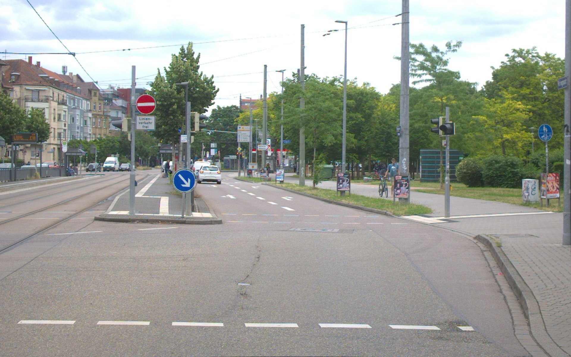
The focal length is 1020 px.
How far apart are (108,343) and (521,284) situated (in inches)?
266

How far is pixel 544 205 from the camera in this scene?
36581mm

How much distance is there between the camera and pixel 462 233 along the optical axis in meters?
25.9

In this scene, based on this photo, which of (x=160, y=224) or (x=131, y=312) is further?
(x=160, y=224)

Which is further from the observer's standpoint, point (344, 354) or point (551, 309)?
point (551, 309)

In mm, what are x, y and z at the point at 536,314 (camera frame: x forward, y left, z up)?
(10868, -2696, -1483)

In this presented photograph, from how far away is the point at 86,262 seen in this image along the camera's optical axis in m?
15.8

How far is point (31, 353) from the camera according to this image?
26.5 ft

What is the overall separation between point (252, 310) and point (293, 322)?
962 mm

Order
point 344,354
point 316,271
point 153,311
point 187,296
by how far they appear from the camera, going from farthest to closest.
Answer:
point 316,271, point 187,296, point 153,311, point 344,354

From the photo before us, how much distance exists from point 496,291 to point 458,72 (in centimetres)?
4724

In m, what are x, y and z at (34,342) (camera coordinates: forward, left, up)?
(8.52, 2.08, -1.39)

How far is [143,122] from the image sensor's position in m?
30.7

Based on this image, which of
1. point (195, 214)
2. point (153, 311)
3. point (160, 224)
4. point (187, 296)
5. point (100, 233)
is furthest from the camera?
point (195, 214)

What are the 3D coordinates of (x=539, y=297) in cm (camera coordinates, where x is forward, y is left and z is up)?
(1188, -299, -141)

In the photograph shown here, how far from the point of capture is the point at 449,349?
8.84 m

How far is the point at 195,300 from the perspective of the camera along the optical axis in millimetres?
11751

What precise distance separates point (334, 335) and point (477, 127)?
5269cm

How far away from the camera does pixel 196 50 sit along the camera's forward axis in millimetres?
44714

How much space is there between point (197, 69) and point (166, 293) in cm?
3240

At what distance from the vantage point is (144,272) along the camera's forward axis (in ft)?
47.9

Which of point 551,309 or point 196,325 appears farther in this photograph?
point 551,309

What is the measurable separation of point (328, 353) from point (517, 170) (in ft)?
192
